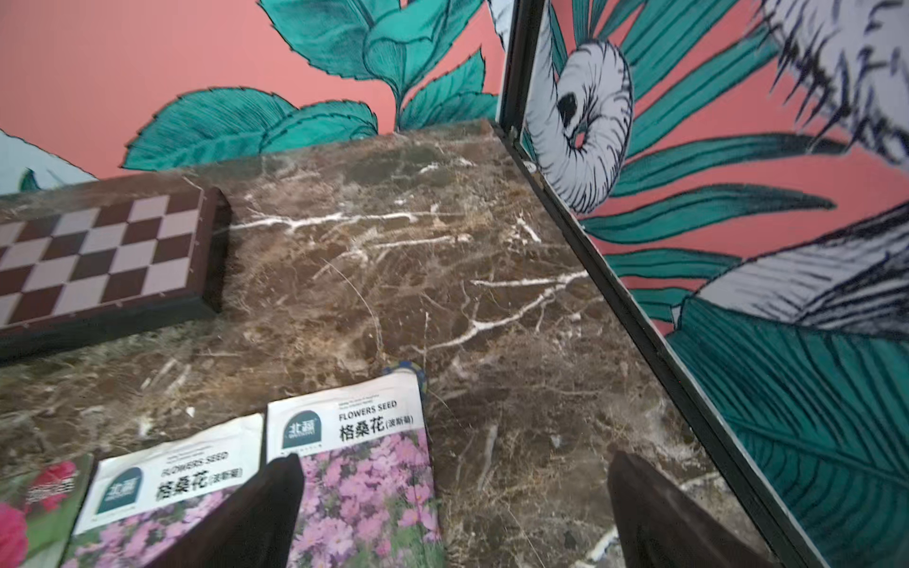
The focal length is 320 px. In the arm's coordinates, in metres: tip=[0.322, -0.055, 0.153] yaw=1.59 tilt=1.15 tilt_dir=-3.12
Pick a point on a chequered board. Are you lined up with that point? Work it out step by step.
Chequered board: at (86, 259)
Spot straight below the gripper: (447, 525)
Error right in the image ≈ -0.323 m
Error up in the image ≈ 0.174 m
Image right, in the arm's axes = (cos(yaw), sin(yaw)) = (cos(1.59), sin(1.59)) = (-0.019, 1.000)
Image up, in the arm's axes = (-sin(yaw), cos(yaw)) = (-1.000, -0.019)
Move = error right · image right + error up · image up = -0.323 · (-0.019, 1.000) + 0.174 · (-1.000, -0.019) = (-0.168, -0.326) m
Goal = tip + move = (0.322, -0.055) + (-0.168, -0.326) = (0.154, -0.381) m
Distance to move = √((-0.168)² + (-0.326)²) = 0.367 m
Lined up (within 0.02 m)? 0.367 ≥ 0.02, so no
